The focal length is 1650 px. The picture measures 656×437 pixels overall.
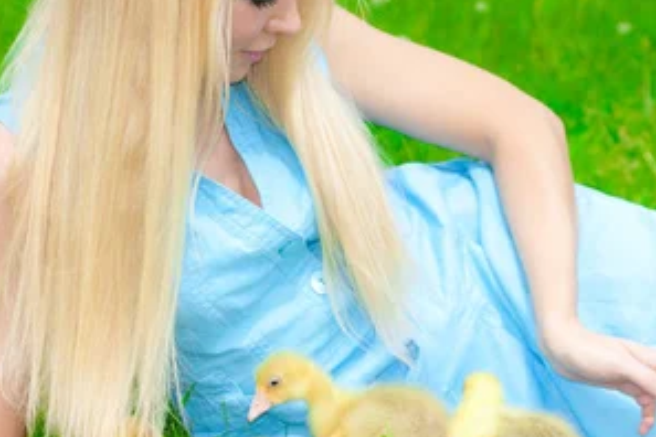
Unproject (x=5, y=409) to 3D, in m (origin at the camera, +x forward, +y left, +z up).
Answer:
(3.17, 0.62, -0.37)

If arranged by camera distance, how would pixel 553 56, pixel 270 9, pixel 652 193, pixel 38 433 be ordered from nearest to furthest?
pixel 270 9, pixel 38 433, pixel 652 193, pixel 553 56

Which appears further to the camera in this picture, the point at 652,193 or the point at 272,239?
the point at 652,193

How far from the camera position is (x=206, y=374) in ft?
10.9

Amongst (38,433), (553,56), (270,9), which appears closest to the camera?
(270,9)

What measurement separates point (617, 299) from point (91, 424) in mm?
1075

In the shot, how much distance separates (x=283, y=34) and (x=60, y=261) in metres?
0.59

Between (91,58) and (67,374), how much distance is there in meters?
0.60

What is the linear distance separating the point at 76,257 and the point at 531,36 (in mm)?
3012

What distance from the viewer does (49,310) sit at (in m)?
3.05

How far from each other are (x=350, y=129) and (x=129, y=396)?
68 centimetres

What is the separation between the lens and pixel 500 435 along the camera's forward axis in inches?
115

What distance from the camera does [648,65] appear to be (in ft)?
18.2

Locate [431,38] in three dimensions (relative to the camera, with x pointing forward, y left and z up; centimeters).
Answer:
(561, -35, 61)

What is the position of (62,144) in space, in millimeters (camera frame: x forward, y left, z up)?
(2979, 477, 133)

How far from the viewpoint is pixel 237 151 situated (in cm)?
325

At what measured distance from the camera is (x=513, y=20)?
579 centimetres

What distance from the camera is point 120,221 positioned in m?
3.01

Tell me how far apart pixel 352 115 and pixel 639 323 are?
711 mm

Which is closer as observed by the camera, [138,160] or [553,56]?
[138,160]

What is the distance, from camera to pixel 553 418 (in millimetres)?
2998

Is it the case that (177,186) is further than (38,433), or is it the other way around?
(38,433)

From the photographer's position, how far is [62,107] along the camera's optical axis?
2.98 meters
